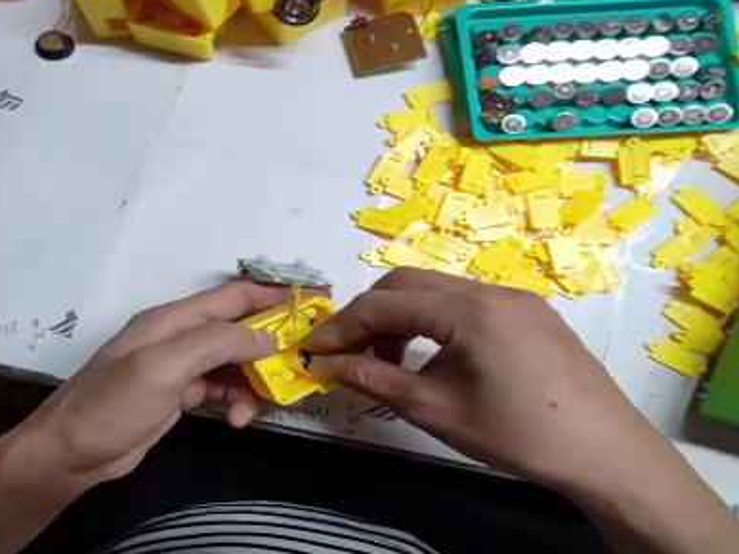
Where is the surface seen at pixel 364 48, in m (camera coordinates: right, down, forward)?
(-0.006, -0.152, 0.324)

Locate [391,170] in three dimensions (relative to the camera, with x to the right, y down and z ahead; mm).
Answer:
(8, -69, 315)

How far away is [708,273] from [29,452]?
310 millimetres

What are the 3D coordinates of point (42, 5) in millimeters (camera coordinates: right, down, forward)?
(-178, -194, 318)

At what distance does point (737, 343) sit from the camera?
0.306m

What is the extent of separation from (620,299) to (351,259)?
13.1 cm

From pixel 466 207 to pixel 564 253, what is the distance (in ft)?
0.180

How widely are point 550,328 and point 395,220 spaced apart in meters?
0.128

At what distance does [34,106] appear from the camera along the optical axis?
0.307 metres

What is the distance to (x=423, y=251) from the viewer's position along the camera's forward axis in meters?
0.310

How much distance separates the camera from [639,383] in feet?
1.034

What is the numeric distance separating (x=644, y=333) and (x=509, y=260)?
7.8 centimetres

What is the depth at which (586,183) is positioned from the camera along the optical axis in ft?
1.071

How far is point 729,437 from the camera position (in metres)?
0.310

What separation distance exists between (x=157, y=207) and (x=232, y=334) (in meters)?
0.134

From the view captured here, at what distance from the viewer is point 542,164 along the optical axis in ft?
1.036

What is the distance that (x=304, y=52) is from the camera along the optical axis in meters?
0.327

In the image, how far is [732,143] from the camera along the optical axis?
336mm
